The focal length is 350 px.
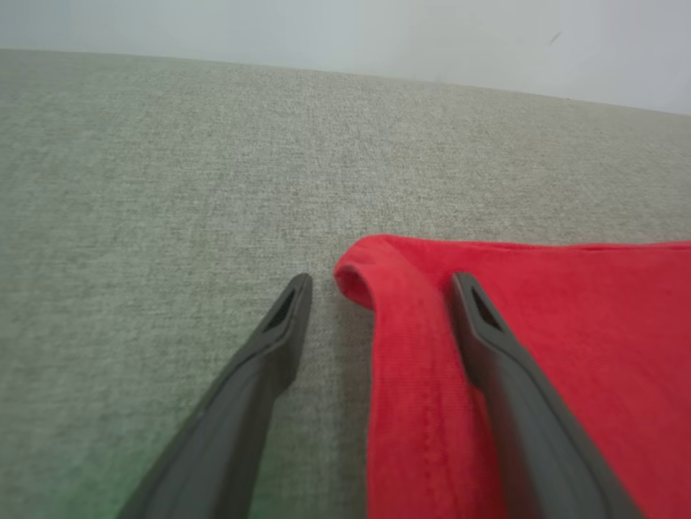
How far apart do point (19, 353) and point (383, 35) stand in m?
0.369

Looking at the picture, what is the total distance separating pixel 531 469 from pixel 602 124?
0.838ft

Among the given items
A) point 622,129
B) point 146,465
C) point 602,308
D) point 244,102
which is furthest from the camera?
point 622,129

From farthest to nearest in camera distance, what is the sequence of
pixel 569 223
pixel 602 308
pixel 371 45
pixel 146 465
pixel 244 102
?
pixel 371 45
pixel 244 102
pixel 569 223
pixel 602 308
pixel 146 465

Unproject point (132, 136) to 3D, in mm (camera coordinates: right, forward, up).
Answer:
(-82, 142, 48)

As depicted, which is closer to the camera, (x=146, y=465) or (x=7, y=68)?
(x=146, y=465)

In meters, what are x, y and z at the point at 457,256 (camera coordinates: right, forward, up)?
(0.037, 0.114, 0.001)

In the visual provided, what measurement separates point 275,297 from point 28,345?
0.191ft

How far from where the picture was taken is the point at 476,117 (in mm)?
193

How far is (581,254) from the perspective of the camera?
4.76 inches

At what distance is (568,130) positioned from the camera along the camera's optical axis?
0.203 metres

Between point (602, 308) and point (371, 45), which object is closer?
point (602, 308)

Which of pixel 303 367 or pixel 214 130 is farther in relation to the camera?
pixel 214 130

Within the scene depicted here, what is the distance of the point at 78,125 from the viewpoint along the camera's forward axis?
0.144 m

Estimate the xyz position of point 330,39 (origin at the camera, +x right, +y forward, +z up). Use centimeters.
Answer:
(-1.5, 33.9, 21.1)

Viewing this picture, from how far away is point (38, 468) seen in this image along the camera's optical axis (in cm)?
6.9

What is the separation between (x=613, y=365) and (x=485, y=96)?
0.195 metres

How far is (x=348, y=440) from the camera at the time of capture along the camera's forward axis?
78 mm

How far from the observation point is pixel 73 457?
0.234 ft

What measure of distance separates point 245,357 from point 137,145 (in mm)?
106

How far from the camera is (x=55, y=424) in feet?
0.245

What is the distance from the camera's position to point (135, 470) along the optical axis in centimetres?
7.1

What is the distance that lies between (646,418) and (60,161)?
203 mm
